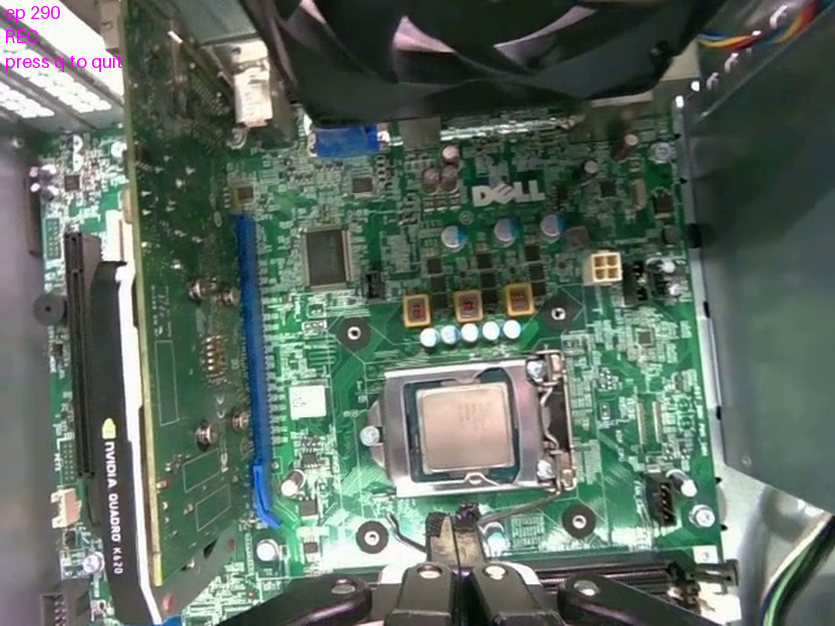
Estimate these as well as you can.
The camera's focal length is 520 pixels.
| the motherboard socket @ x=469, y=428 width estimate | 4.6 cm |
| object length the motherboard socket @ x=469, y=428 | 6.8 cm |
